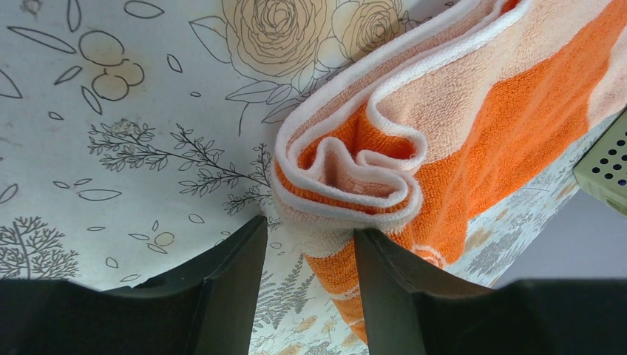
How far is pixel (300, 83) from where the picture was taken, in centimetres? Roughly is fine. Number only. 12
Estimate the distance from the camera to pixel (595, 203). In centimetres, please. Roughly is fine. Number only. 62
Measure the straight-line distance from pixel (564, 120) to pixel (174, 96). In centimetres, please. Roughly is fine. Number only. 28
Work out how far pixel (98, 224) is from the camera's viewpoint. In centimetres, please. Roughly is fine. Number only. 11
